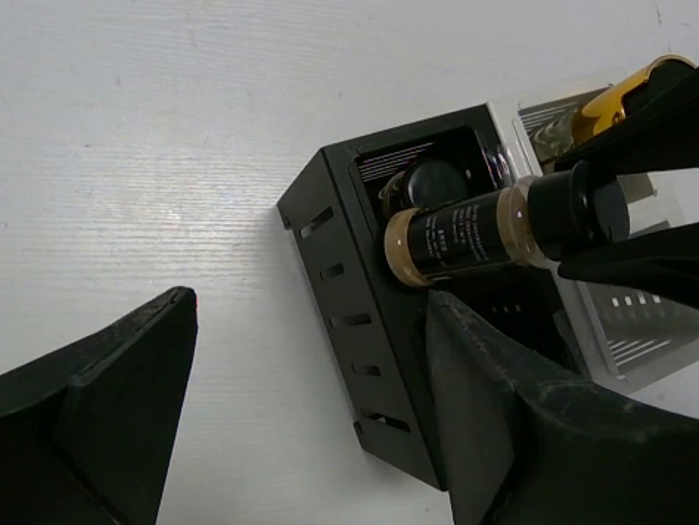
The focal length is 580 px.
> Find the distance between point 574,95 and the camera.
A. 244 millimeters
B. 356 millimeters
B. 356 millimeters
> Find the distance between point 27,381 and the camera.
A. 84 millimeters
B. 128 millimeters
A. 84 millimeters
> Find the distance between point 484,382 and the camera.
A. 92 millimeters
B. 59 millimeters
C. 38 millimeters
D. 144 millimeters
A. 92 millimeters
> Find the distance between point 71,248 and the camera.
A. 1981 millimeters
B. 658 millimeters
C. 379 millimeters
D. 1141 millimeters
C. 379 millimeters
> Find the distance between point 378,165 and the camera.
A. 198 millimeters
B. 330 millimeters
B. 330 millimeters
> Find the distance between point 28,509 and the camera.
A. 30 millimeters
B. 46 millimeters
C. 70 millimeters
C. 70 millimeters
